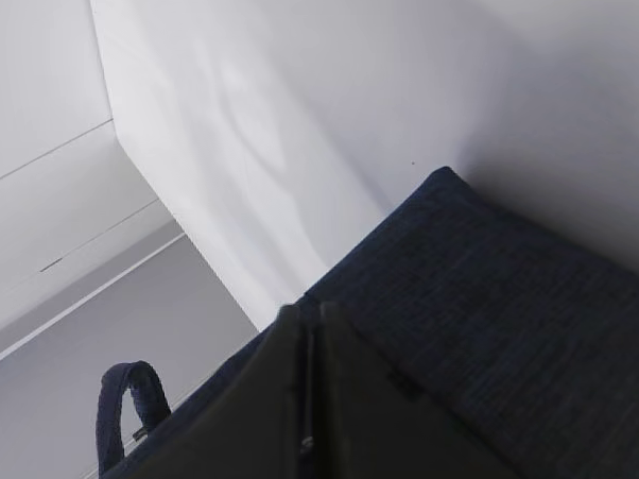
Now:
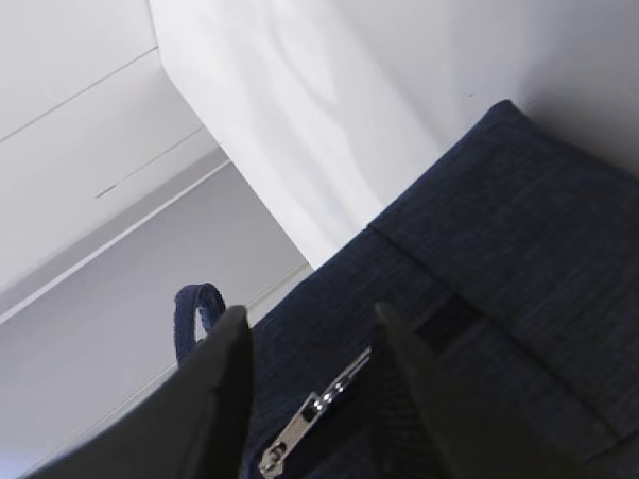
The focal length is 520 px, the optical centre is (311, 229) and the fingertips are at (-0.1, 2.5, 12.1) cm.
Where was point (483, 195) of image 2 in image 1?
[423, 261]
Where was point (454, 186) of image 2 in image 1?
[394, 252]
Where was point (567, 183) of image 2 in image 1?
[506, 248]
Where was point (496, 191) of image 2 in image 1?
[436, 257]
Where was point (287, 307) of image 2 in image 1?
[213, 386]
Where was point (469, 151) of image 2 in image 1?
[409, 217]
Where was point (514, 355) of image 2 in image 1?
[456, 433]
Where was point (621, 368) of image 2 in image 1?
[570, 446]
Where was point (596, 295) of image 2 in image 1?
[539, 366]
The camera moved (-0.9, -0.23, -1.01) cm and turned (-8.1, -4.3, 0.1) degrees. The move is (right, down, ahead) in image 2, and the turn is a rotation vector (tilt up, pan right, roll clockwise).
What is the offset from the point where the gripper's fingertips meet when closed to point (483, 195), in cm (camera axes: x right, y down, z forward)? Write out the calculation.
Same point in image 1: (423, 261)
Lens distortion: small
With the camera's turn undone = (423, 261) rotated by (8.1, 4.3, -0.1) degrees = (465, 187)
Shift in x = 465 − 483 = -18 px
Pixels from centre = 465 − 311 = 154 px
Depth = (focal length × move right − pixels from centre × move ahead) ÷ shift = (520 × (-0.9) − 154 × (-1.01)) ÷ (-18) = (-468 − (-155.54)) ÷ (-18) = -312.46 ÷ (-18) = 17.4 cm
Right of the camera = (x − centre x) × depth ÷ focal length = (483 − 311) × 17.4 ÷ 520 = 5.8 cm
Down from the camera = (y − centre y) × depth ÷ focal length = (195 − 229) × 17.4 ÷ 520 = -1.1 cm
From the fingertips = (right, down, depth) − fingertips = (5.8, -1.1, 17.4) − (-0.1, 2.5, 12.1) = (5.9, -3.6, 5.3) cm
Would the fingertips close on that exact spot? no
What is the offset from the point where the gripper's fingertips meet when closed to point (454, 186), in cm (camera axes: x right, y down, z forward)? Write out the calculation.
Same point in image 1: (394, 252)
Lens distortion: small
With the camera's turn undone = (394, 252) rotated by (8.1, 4.3, -0.1) degrees = (435, 178)
Shift in x = 435 − 454 = -19 px
Pixels from centre = 435 − 311 = 124 px
Depth = (focal length × move right − pixels from centre × move ahead) ÷ shift = (520 × (-0.9) − 124 × (-1.01)) ÷ (-19) = (-468 − (-125.24)) ÷ (-19) = -342.76 ÷ (-19) = 18.0 cm
Right of the camera = (x − centre x) × depth ÷ focal length = (454 − 311) × 18.0 ÷ 520 = 5.0 cm
Down from the camera = (y − centre y) × depth ÷ focal length = (186 − 229) × 18.0 ÷ 520 = -1.5 cm
From the fingertips = (right, down, depth) − fingertips = (5.0, -1.5, 18.0) − (-0.1, 2.5, 12.1) = (5.1, -4.0, 5.9) cm
Would the fingertips close on that exact spot? no
